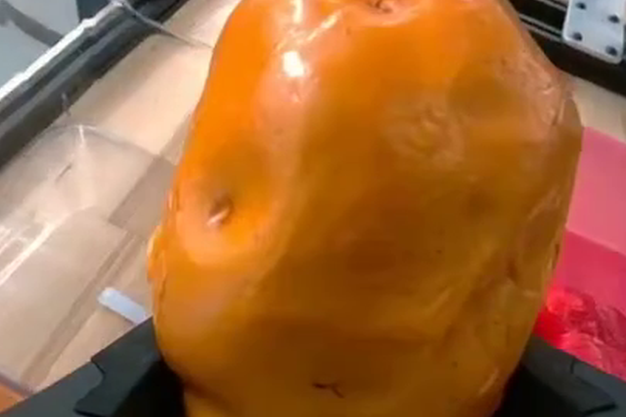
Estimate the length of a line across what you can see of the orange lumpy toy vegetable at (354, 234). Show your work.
Physical span: about 5.5 cm
Edges: (176, 176), (542, 295)
Apparent span = sqrt((542 - 176)^2 + (295 - 176)^2) = 385 px
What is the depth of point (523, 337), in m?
0.070
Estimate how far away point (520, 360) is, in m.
0.074
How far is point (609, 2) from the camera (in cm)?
45.5
